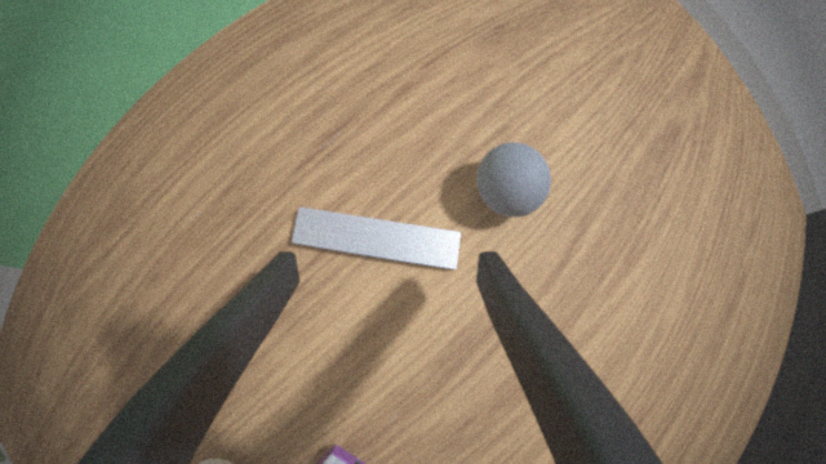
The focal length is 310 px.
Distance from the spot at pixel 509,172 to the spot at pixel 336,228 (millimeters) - 90 mm
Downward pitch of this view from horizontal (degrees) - 78 deg
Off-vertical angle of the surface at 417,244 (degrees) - 90 deg
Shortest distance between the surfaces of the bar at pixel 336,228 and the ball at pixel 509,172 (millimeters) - 20 mm
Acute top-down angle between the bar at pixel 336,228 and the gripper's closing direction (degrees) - 9 deg
